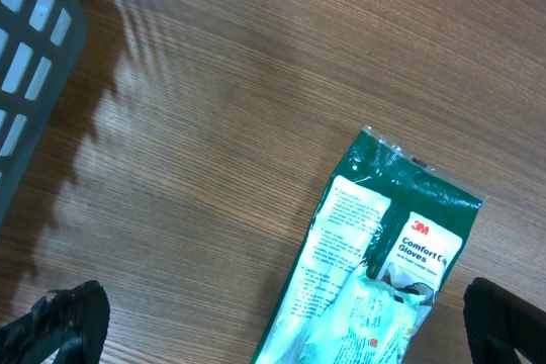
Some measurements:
### Quick one: depth of the packet seen at [392, 220]? In centimetres, please. Use a full sentence.
The depth of the packet seen at [392, 220] is 27.2 centimetres.

### gripper has to go left to reach the packet seen at [392, 220]?
no

